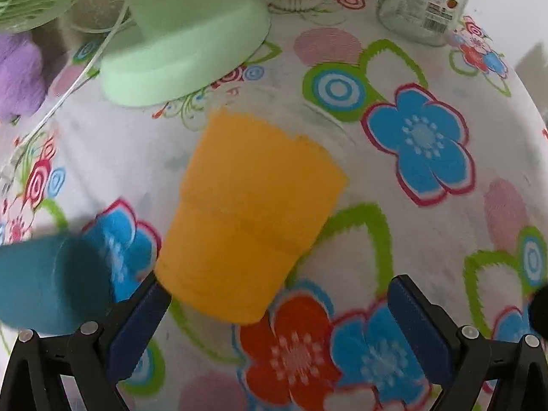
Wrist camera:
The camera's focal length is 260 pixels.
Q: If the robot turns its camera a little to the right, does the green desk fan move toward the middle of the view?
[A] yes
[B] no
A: B
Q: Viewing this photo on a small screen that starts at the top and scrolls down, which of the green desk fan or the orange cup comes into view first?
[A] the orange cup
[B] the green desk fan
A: B
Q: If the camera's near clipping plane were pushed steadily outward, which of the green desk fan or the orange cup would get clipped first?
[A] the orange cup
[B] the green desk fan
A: A
